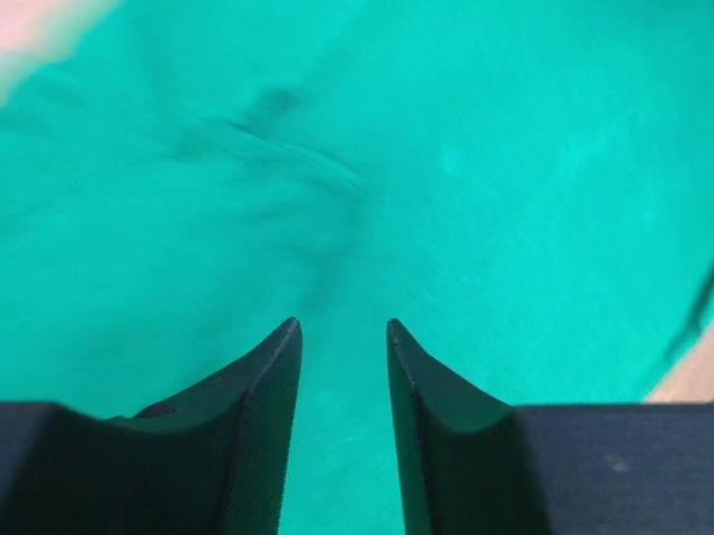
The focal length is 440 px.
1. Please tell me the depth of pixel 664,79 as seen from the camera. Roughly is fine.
29 centimeters
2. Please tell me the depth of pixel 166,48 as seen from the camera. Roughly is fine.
21 centimeters
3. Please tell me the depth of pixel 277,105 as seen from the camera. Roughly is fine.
23 centimeters
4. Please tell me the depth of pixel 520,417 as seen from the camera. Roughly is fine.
3 centimeters
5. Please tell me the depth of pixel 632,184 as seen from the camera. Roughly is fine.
29 centimeters
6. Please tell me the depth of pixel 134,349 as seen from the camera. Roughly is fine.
22 centimeters
